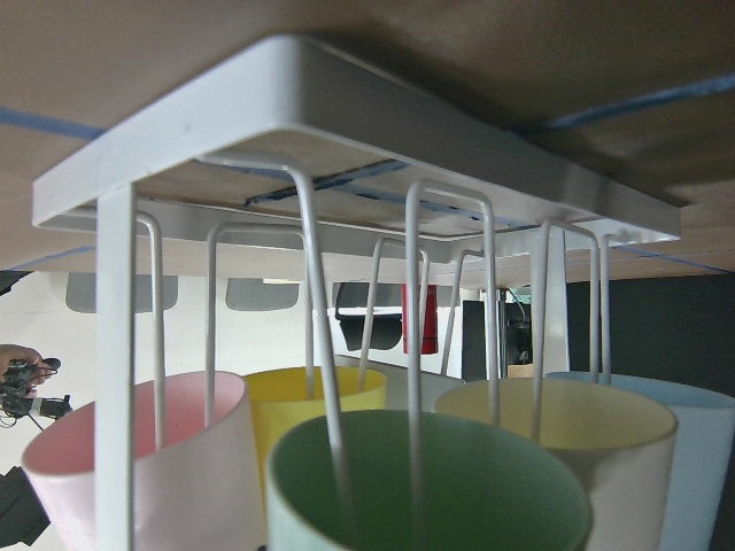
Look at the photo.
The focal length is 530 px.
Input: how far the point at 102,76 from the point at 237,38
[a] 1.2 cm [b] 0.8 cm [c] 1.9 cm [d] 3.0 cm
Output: d
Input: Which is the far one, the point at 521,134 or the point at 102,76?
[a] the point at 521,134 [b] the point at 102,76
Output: a
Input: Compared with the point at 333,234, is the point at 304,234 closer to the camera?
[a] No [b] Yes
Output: b
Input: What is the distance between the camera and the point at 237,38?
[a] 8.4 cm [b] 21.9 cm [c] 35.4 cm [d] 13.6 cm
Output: a
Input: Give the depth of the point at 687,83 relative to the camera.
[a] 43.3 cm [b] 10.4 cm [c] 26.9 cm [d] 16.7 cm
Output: b
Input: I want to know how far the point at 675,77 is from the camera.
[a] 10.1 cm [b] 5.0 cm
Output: a
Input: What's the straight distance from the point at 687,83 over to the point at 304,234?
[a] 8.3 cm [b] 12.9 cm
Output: a
